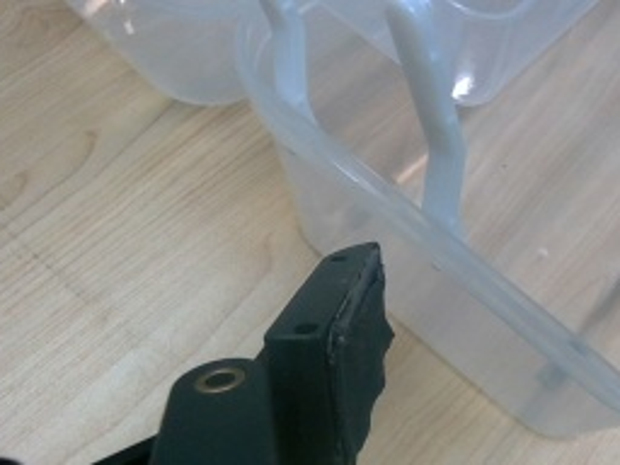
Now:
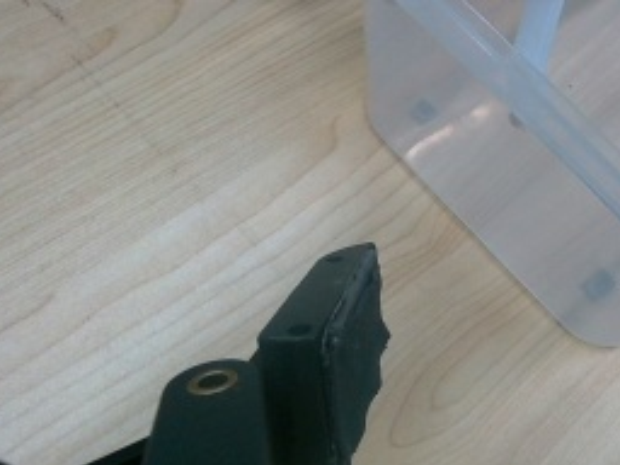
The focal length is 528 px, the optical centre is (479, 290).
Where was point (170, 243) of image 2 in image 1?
[107, 399]
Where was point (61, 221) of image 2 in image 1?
out of view
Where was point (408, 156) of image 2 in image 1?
hidden
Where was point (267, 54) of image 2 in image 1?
[191, 177]
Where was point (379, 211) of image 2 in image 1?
hidden
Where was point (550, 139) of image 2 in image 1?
[472, 290]
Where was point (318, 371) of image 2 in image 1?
on the gripper
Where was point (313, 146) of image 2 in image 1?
[248, 269]
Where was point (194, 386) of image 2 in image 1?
on the gripper
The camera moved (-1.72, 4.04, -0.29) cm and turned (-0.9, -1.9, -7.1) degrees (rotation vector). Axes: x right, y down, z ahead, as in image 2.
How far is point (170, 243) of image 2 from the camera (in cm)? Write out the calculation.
Match in image 1: (107, 399)
Lens distortion: small
Without the rotation = (107, 399) rotated by (0.9, 1.9, 7.1) degrees = (124, 344)
Shift in y = 344 − 243 = 101 px
Pixels from centre = 344 − 290 = 54 px
Depth = (focal length × move down − pixels from centre × move ahead) ÷ shift = (528 × 4.04 − 54 × (-0.29)) ÷ 101 = (2133.12 − (-15.66)) ÷ 101 = 2148.78 ÷ 101 = 21.3 cm
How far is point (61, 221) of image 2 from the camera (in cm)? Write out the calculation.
Match in image 1: out of view, so can't triangulate
Depth by eye ≈ 20.6 cm
